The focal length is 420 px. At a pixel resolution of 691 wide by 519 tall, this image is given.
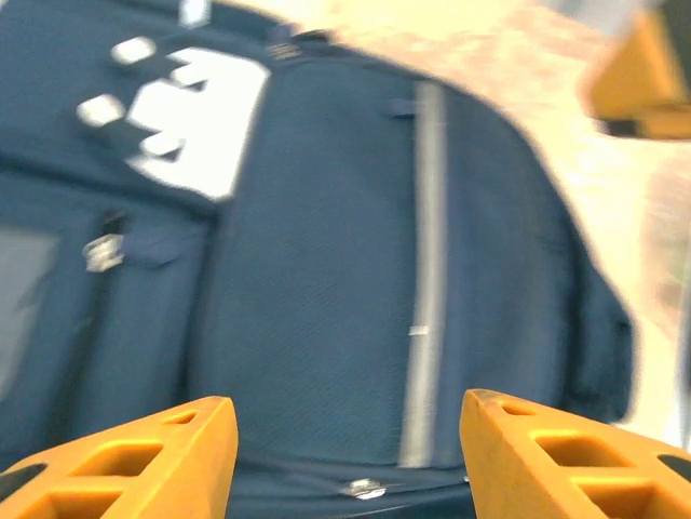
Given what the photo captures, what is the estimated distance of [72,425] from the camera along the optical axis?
173 millimetres

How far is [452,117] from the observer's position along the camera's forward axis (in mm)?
267

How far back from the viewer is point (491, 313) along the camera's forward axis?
23.0cm

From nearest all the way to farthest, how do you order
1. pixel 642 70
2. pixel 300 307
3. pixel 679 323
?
pixel 642 70 → pixel 300 307 → pixel 679 323

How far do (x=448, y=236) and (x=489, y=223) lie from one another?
0.098ft

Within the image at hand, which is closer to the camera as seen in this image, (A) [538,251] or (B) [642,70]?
(B) [642,70]

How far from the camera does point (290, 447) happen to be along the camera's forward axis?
187 mm

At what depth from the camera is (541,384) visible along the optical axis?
22.5cm

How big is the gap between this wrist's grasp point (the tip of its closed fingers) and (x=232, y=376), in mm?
113

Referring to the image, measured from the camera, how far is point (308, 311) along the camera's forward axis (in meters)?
0.21

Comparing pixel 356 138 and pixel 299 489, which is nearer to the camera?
pixel 299 489

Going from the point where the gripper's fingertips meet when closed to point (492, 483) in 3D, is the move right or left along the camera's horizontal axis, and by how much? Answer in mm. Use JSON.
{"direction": "right", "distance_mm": 27}

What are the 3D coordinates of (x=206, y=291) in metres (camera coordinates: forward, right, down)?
(0.206, -0.066, 0.017)

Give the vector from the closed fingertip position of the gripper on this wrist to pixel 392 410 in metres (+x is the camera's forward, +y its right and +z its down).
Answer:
(0.110, 0.024, 0.040)

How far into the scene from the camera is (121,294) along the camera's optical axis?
7.72 inches

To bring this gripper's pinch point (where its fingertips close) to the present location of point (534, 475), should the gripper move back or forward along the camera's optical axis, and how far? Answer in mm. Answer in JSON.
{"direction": "back", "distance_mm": 34}

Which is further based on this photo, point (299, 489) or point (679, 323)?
point (679, 323)

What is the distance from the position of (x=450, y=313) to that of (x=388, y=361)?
0.04m

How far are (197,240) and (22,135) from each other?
10.5cm

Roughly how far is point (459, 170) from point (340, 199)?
3.01 inches

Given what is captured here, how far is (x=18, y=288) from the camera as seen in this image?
190 millimetres

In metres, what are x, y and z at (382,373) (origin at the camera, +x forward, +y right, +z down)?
(0.206, 0.020, 0.057)

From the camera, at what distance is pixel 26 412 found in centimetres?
17.2

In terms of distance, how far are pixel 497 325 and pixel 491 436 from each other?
16.3cm

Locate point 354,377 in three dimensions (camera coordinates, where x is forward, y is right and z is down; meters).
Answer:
(0.203, 0.007, 0.058)

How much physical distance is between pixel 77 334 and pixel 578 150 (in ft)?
1.33

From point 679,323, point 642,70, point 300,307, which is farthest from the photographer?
point 679,323
